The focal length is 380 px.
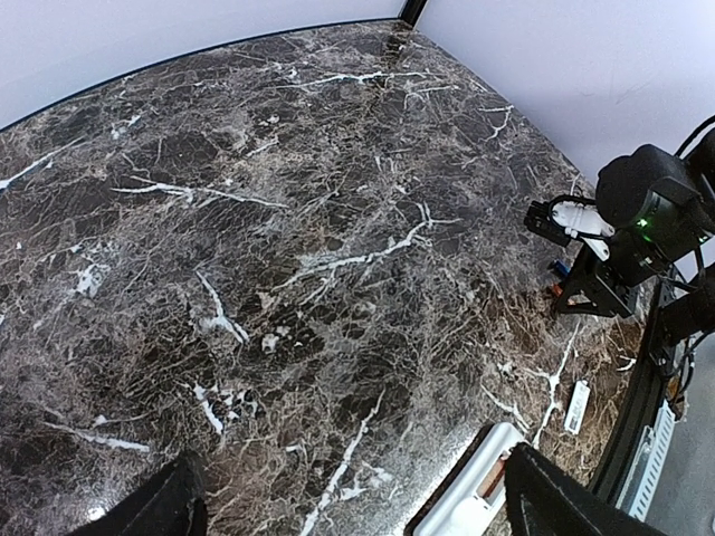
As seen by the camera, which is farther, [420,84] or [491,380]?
[420,84]

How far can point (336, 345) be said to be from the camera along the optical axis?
304 mm

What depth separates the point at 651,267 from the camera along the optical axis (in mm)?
278

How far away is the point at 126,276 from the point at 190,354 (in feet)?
0.279

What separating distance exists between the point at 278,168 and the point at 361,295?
0.155 metres

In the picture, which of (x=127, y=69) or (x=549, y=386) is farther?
(x=127, y=69)

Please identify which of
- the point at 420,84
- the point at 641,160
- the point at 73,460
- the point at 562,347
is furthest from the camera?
the point at 420,84

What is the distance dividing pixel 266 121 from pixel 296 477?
0.357 meters

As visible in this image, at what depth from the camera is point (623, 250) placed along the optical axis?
0.977 ft

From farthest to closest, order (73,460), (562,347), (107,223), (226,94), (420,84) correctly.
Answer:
(420,84)
(226,94)
(562,347)
(107,223)
(73,460)

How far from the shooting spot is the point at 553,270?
43.3 centimetres

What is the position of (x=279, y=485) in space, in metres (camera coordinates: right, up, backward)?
(-0.048, -0.152, -0.238)

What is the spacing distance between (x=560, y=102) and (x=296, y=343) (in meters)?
0.662

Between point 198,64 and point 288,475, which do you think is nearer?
point 288,475

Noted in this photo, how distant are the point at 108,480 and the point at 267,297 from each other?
0.190 meters

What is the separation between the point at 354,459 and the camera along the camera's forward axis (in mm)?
263

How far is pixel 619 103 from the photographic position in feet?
1.712

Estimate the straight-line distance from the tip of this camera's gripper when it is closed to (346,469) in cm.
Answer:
19.0

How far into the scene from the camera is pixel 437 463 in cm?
27.9

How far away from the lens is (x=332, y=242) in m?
0.351

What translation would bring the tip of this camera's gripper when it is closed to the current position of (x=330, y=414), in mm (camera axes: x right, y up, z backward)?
(-16, -56, -183)

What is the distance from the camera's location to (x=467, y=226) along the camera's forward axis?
417 mm

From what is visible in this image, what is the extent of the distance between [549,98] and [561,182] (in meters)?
0.209

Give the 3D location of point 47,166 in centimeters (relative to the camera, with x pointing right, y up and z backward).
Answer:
(-30.1, 10.2, -29.1)

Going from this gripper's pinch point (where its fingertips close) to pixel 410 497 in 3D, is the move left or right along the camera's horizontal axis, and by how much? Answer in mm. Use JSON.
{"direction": "right", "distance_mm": 46}

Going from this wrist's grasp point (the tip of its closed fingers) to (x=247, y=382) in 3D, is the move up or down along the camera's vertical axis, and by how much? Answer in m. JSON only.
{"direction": "down", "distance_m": 0.029}

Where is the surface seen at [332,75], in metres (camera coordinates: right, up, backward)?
(-0.022, 0.270, -0.486)
